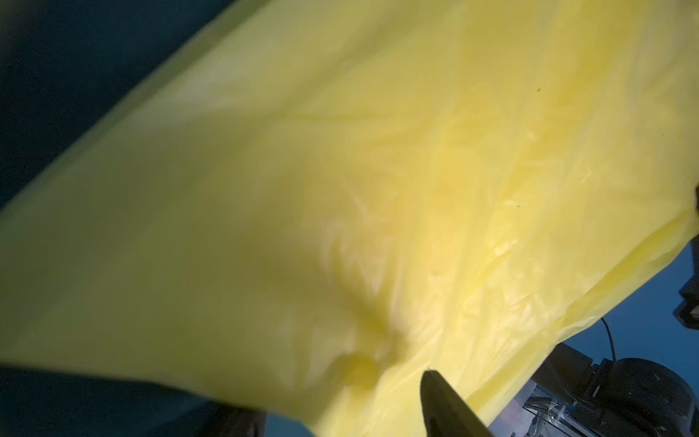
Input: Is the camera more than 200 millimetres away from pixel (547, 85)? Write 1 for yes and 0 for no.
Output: 0
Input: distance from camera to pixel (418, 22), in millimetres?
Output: 61
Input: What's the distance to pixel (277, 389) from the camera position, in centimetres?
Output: 8.3
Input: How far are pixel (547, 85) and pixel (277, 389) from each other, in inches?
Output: 5.6
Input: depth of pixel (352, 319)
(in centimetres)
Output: 9.5
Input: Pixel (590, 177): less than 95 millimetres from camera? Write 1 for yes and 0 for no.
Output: 0
